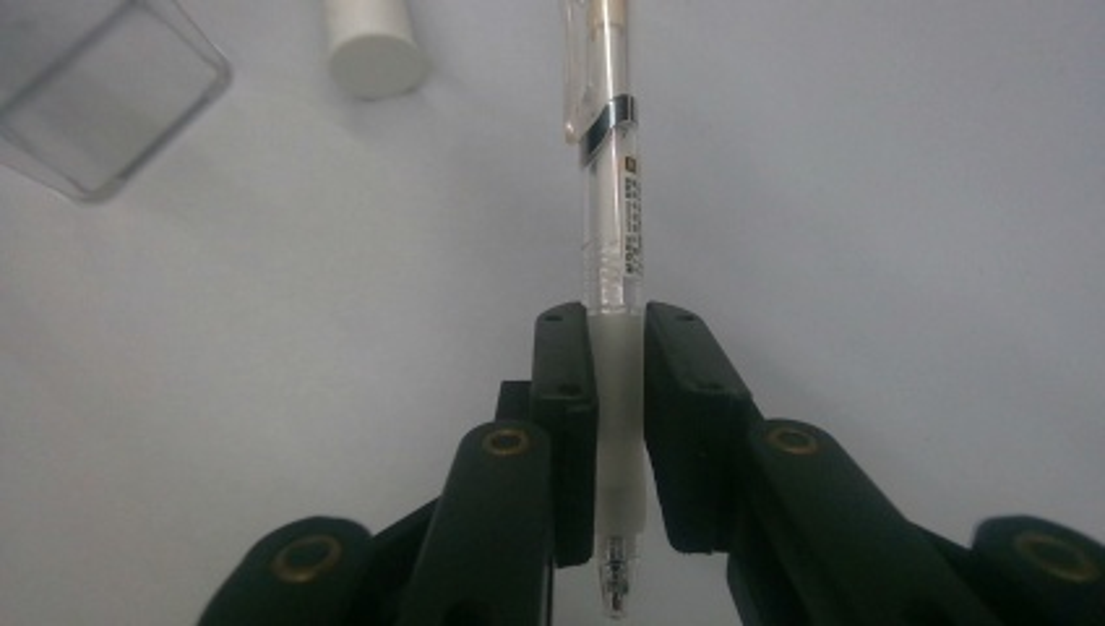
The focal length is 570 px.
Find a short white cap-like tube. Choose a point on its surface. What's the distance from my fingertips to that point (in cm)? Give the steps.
Where the fingertips would meet: at (596, 346), depth ≈ 11.2 cm
Short white cap-like tube: at (379, 58), depth ≈ 15.8 cm
Forward = object depth - fingertip depth = 15.8 - 11.2 = 4.6 cm
Right of the fingertips ≈ -5.7 cm
Down from the fingertips ≈ -7.8 cm
Total distance = √(forward² + right² + down²) = √(4.6² + (-5.7)² + (-7.8)²) = 10.7 cm
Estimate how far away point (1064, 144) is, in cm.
17.6
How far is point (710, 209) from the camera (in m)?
0.17
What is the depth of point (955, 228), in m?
0.17
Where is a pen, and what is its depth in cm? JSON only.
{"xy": [600, 110], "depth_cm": 9.7}
